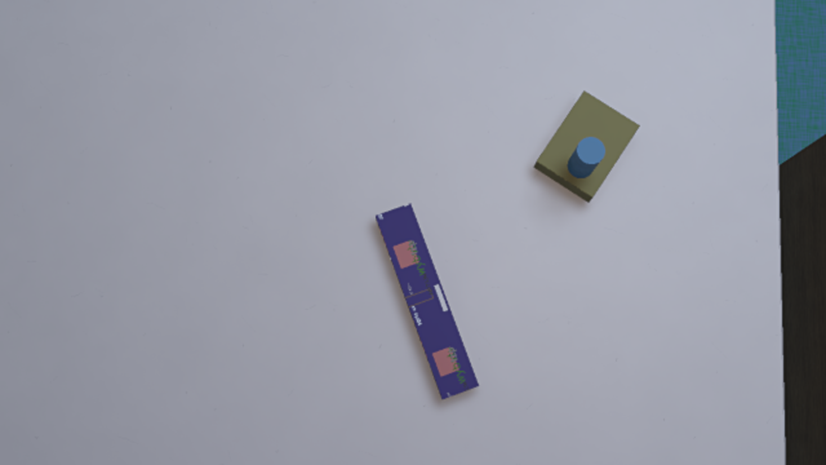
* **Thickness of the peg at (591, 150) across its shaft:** 23 millimeters
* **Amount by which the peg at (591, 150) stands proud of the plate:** 46 millimeters
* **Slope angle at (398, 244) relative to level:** 0°
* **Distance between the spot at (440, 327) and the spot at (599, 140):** 202 millimeters
